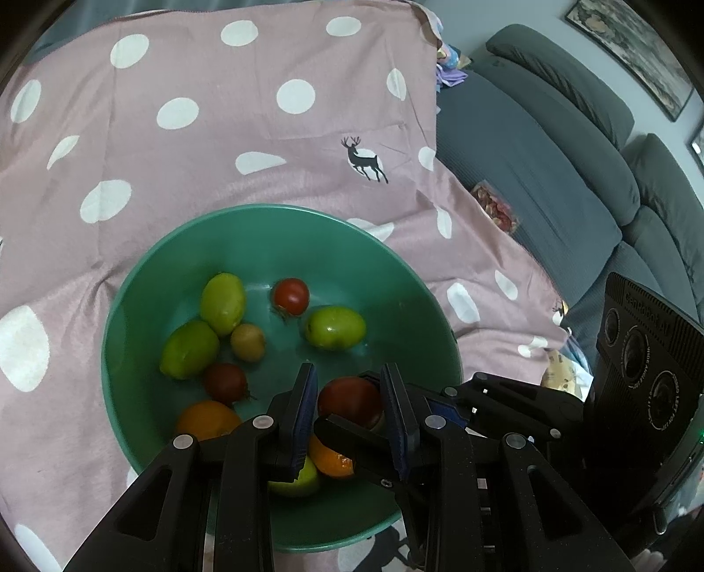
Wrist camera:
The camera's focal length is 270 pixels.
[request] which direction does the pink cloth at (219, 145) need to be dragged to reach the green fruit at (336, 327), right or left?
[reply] right
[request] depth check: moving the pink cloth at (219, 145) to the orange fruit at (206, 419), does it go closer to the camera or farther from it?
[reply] closer
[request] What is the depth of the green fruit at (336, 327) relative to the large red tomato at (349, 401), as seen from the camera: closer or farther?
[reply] farther
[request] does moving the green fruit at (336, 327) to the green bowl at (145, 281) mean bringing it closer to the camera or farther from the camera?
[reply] closer
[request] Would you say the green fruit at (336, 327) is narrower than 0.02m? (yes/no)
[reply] No.
